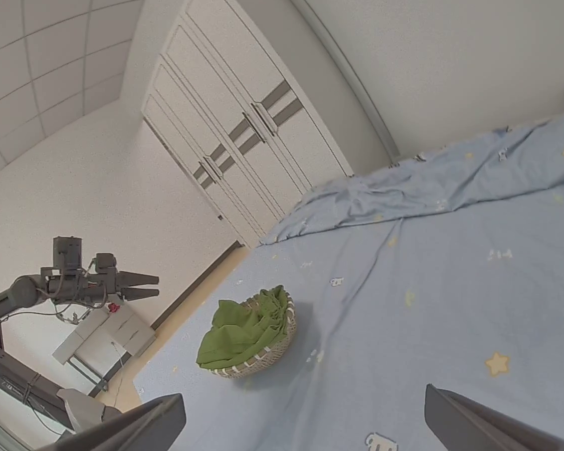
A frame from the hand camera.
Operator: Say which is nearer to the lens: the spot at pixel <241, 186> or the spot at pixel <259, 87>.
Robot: The spot at pixel <259, 87>.
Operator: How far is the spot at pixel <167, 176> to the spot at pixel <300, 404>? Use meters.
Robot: About 3.79 meters.
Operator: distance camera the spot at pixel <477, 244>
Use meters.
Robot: About 0.47 meters.
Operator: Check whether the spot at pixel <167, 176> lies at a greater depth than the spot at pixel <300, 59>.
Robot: Yes.
